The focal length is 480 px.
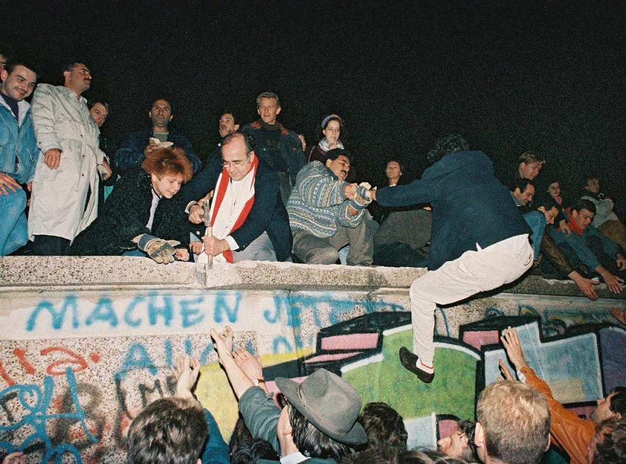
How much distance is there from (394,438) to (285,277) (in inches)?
67.3

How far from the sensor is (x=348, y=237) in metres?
5.38

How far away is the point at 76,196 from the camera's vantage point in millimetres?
4164

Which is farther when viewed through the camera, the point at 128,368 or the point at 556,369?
the point at 556,369

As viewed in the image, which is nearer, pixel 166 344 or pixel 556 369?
pixel 166 344

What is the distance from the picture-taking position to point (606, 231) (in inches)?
328

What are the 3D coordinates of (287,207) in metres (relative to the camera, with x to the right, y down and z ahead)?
(-0.28, -0.27, 5.23)

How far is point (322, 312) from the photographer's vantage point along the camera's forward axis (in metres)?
4.75

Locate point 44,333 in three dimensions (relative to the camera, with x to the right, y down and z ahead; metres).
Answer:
(-2.03, 0.77, 3.61)

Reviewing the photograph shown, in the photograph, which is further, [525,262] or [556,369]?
[556,369]

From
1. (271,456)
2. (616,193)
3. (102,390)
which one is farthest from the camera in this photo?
(616,193)

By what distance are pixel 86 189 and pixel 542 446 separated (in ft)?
13.4

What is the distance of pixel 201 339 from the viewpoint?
4109mm

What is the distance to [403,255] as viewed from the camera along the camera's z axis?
5.50 m

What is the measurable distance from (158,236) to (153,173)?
0.56 metres

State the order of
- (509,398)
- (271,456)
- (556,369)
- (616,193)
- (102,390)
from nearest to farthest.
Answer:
(271,456) < (509,398) < (102,390) < (556,369) < (616,193)

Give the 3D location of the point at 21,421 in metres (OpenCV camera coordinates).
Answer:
(-2.06, 1.34, 3.37)

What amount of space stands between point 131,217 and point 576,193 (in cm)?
845

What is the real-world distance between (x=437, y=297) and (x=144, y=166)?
292cm

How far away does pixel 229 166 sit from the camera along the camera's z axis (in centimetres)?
463

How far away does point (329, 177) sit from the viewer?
5102mm

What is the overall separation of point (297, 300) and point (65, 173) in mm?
2382

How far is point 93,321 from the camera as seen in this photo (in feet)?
12.4
